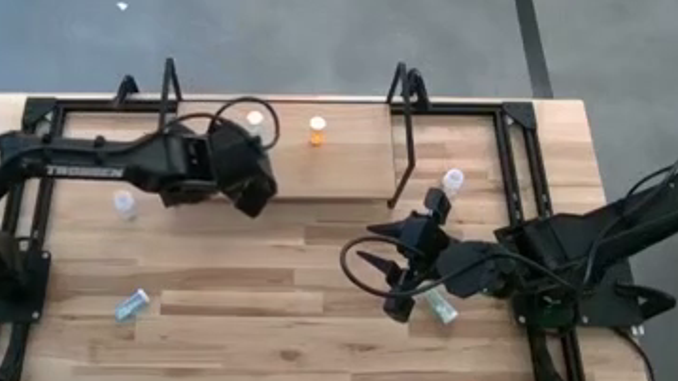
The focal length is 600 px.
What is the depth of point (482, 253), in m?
0.67
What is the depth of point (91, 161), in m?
0.72
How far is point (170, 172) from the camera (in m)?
0.76
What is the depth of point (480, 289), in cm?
65.8
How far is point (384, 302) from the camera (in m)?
0.77
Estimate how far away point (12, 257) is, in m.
0.91
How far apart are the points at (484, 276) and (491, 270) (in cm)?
1.0
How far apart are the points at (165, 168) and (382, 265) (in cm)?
31.5
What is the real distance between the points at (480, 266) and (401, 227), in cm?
16.6
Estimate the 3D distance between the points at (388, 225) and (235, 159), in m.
0.23
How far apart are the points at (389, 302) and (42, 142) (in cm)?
46.6
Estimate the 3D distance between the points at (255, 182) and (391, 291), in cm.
27.5
